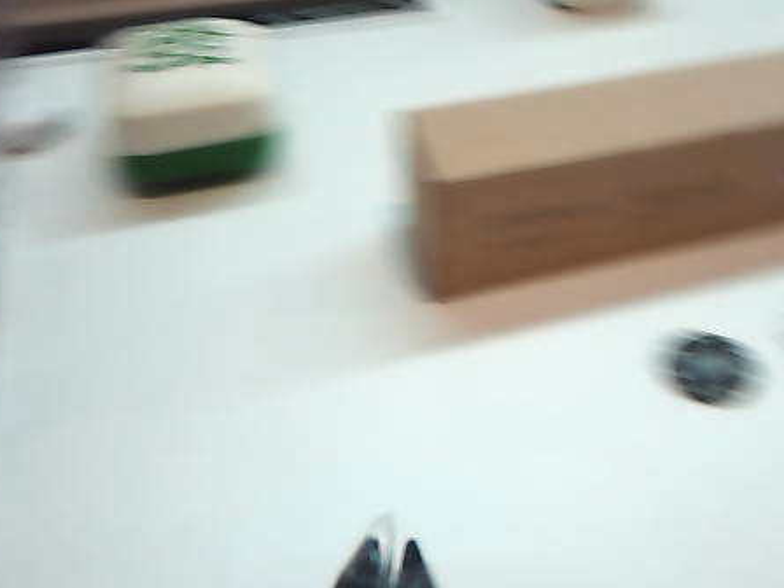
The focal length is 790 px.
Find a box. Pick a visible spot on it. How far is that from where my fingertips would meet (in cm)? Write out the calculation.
Where the fingertips would meet: pixel (387, 572), depth ≈ 9.5 cm
Box: pixel (538, 182), depth ≈ 33.7 cm
Forward = object depth - fingertip depth = 33.7 - 9.5 = 24.2 cm
Right of the fingertips ≈ 4.0 cm
Down from the fingertips ≈ -6.8 cm
Distance = √(forward² + right² + down²) = √(24.2² + 4.0² + (-6.8)²) = 25.5 cm
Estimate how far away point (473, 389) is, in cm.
32.4
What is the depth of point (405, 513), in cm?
28.3
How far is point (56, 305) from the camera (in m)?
0.364
